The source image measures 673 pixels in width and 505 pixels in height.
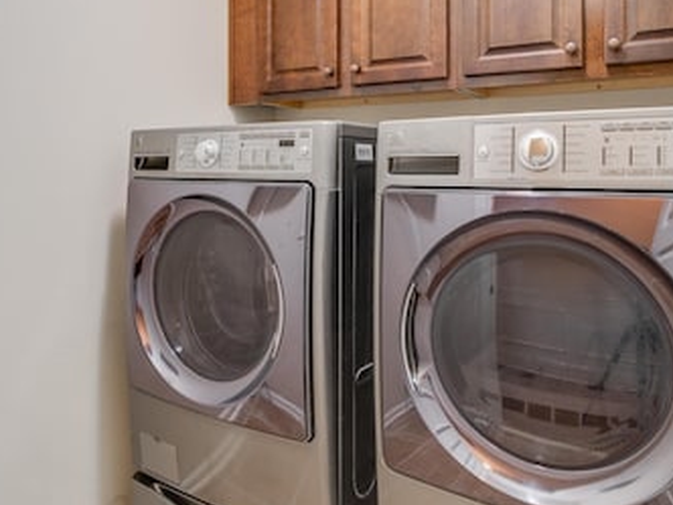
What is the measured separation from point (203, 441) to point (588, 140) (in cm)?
114

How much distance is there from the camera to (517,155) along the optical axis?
1103 mm

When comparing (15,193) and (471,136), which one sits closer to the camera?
(471,136)

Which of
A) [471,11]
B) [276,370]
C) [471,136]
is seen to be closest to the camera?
[471,136]

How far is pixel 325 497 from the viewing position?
54.5 inches

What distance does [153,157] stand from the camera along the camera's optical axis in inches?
59.7

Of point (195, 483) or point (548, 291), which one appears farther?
point (195, 483)

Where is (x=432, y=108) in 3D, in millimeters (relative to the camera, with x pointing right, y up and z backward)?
(345, 531, -2086)

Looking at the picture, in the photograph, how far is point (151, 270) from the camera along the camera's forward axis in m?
1.54

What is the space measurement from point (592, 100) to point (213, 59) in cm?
130

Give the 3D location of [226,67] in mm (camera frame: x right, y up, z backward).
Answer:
(-422, 704, -2102)

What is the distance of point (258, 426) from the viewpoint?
1417 millimetres

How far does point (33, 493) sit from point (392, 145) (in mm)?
1298

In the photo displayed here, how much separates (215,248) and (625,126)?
0.96 metres

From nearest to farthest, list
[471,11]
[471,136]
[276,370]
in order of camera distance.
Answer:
[471,136]
[276,370]
[471,11]

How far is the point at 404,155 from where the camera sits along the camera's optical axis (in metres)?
1.22

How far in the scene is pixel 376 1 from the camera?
5.84 ft

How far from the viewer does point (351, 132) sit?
135cm

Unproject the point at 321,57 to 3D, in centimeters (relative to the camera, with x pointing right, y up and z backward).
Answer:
(-5, 67, -190)

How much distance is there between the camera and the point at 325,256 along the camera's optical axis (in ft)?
4.24

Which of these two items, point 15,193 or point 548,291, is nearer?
point 548,291

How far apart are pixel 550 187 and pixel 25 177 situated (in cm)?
125

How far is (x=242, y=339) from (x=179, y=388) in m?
0.22
